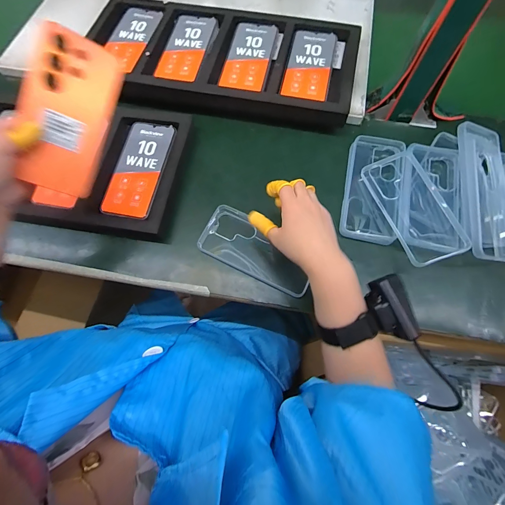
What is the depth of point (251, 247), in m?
0.398
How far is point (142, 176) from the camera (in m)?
0.435
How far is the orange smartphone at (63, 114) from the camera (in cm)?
31.2
